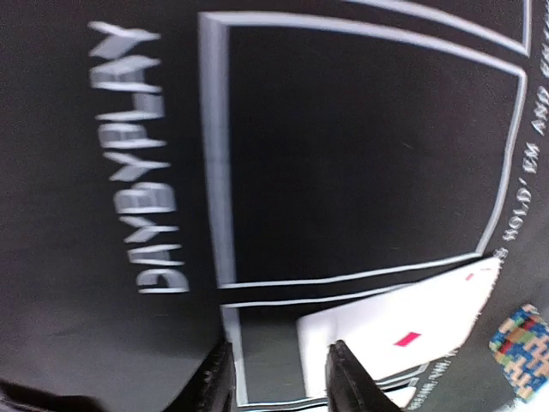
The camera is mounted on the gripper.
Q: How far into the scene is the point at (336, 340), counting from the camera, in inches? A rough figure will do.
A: 4 in.
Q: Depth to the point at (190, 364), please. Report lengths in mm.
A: 94 mm.
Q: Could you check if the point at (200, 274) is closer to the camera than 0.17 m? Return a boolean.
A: True
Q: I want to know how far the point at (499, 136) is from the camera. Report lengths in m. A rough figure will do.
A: 0.07 m.
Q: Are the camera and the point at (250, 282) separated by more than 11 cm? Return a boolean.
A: False
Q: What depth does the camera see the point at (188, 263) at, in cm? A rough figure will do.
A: 8 cm.
